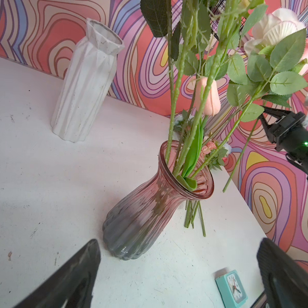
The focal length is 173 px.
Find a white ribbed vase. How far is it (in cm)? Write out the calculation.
Position in the image: (86, 82)
Edges: (66, 140), (107, 27)
Apparent size = sqrt((107 - 66)^2 + (140 - 27)^2) = 120 px
Actual size: about 24.7 cm
Depth = focal length * actual size / apparent size = 173 * 24.7 / 120 = 35.6 cm
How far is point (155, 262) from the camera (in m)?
0.36
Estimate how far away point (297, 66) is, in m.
0.26
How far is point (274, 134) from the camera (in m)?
0.36
